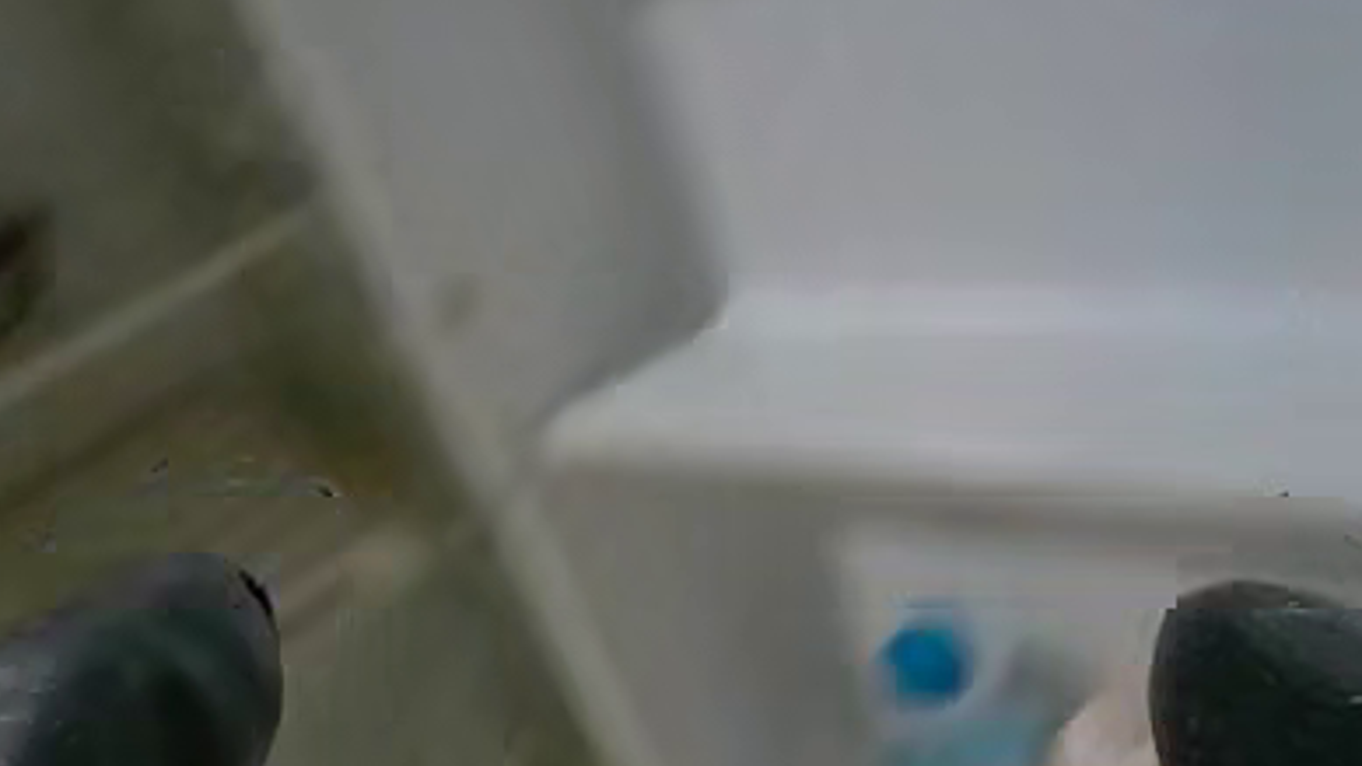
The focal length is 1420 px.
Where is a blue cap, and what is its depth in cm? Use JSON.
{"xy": [922, 659], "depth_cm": 48.5}
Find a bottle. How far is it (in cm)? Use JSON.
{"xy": [961, 725], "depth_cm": 49.2}
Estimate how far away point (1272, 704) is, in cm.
8.7
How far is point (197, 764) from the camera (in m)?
0.088
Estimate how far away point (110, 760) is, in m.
0.074
